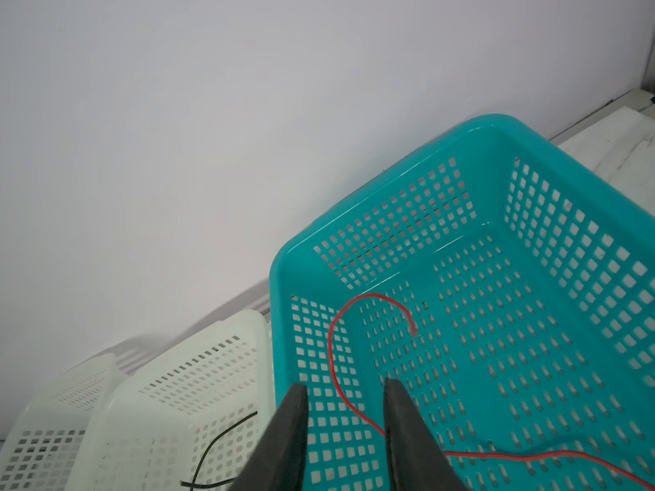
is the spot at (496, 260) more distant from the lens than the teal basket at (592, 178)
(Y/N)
Y
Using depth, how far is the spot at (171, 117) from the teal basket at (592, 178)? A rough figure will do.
Approximately 305 millimetres.
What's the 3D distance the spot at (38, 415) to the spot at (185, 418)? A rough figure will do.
Roughly 302 millimetres in a straight line.
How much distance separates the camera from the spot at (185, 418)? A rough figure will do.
The spot at (185, 418) sits about 388 millimetres away.
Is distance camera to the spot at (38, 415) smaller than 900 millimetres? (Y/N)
Y
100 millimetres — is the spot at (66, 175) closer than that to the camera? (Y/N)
N
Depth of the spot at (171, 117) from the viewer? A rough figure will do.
Maybe 227 millimetres.
